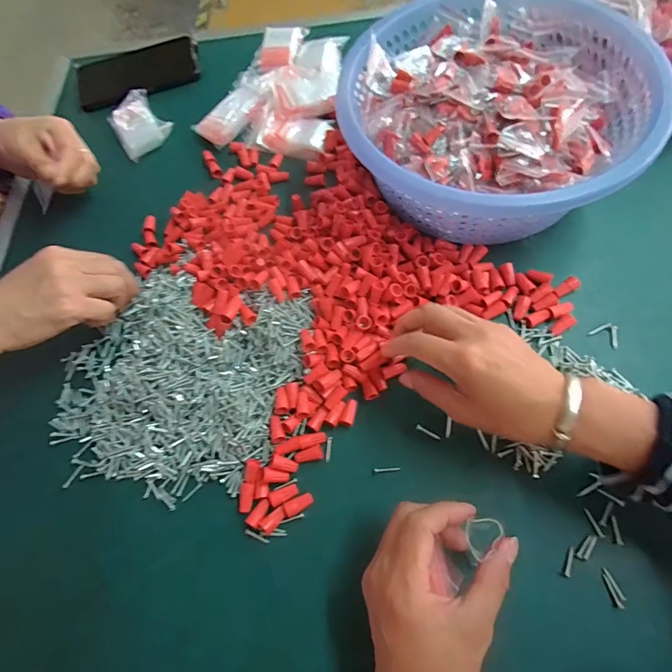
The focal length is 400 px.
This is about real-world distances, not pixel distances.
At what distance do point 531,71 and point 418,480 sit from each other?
40.7cm

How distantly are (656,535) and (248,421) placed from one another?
1.051 ft

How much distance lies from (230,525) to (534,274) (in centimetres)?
34.9

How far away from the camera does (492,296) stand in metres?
0.372

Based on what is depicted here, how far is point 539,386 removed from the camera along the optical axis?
0.835 ft

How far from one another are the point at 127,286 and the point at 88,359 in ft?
0.287

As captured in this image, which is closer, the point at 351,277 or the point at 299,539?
the point at 299,539

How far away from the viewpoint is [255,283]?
364 mm

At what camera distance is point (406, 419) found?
0.338 metres

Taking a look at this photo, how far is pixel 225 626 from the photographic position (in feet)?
0.979

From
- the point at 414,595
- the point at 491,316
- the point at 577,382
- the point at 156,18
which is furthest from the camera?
the point at 156,18

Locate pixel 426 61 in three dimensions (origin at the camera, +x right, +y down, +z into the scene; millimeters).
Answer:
(88, -268, 388)

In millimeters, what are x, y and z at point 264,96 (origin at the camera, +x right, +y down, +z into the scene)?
(-87, -292, 485)

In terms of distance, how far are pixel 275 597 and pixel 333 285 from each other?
0.260 metres

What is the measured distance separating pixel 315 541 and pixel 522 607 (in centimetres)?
15.7

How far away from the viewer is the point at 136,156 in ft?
1.623

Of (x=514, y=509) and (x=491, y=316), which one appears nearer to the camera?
(x=514, y=509)

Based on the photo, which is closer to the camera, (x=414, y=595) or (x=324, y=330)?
(x=414, y=595)

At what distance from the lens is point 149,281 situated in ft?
1.363

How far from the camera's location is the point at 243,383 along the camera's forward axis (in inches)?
13.93

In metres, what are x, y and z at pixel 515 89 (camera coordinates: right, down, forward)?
(0.164, -0.225, 0.364)

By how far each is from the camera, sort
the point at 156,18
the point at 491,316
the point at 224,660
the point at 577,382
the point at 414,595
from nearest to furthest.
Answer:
the point at 414,595, the point at 577,382, the point at 224,660, the point at 491,316, the point at 156,18

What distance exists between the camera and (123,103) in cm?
52.0
